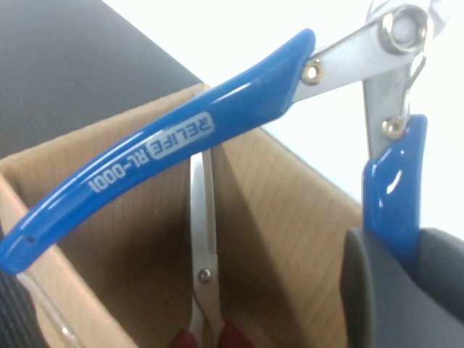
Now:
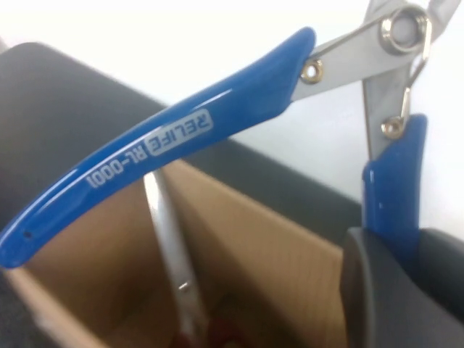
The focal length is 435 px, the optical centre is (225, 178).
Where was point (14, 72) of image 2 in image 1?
[37, 80]
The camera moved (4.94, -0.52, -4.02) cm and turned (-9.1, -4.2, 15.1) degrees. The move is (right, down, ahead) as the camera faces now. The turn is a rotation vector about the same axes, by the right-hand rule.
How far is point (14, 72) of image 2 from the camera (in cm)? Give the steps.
Match in image 1: (37, 80)
Lens distortion: small
Without the rotation = (37, 80) rotated by (9.1, 4.2, -15.1) degrees = (39, 59)
Disparity in x = 39 - 14 = 25 px
Pixels from centre = 39 - 225 = -186 px
Depth = (focal length × move right - pixels from centre × move ahead) / disparity = (435 × 4.94 - (-186) × (-4.02)) / 25 = (2148.9 - 747.72) / 25 = 1401.18 / 25 = 56.0 cm
